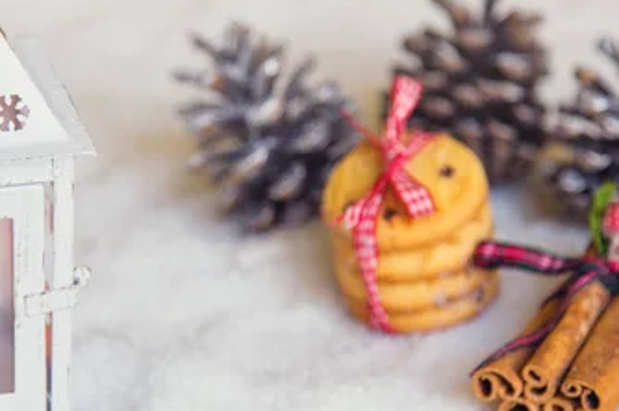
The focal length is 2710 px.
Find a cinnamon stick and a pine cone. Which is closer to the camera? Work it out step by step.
Cinnamon stick: at (616, 358), depth ≈ 74.7 cm
Pine cone: at (264, 130), depth ≈ 83.2 cm
Comparison: 74.7 < 83.2
Closer to the camera: cinnamon stick
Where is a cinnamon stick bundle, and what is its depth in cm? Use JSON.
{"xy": [579, 360], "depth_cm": 74.9}
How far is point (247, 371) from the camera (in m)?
0.777
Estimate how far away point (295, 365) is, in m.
0.780
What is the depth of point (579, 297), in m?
0.767
